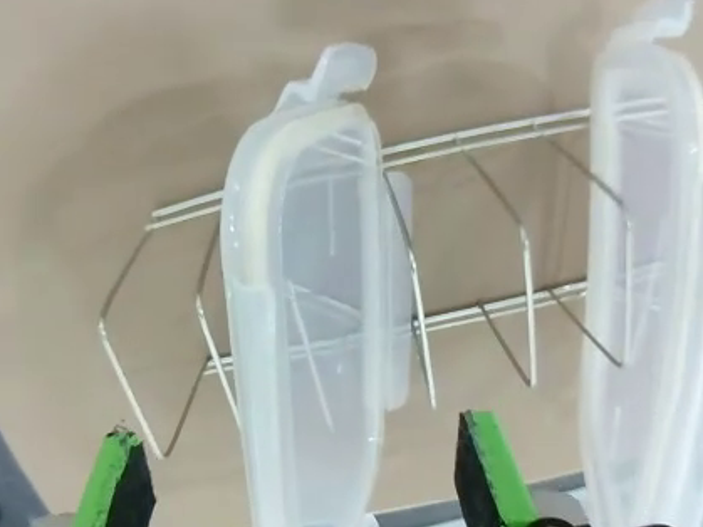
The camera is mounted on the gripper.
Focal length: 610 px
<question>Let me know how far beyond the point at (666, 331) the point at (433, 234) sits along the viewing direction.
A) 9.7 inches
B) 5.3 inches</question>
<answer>B) 5.3 inches</answer>
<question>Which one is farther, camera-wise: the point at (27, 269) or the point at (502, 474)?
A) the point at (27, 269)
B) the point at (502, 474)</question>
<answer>A) the point at (27, 269)</answer>
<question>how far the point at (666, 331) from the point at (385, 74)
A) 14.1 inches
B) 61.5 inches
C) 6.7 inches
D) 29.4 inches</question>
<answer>C) 6.7 inches</answer>
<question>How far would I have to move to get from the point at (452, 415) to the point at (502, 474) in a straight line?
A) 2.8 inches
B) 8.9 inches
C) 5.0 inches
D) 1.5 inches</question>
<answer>B) 8.9 inches</answer>
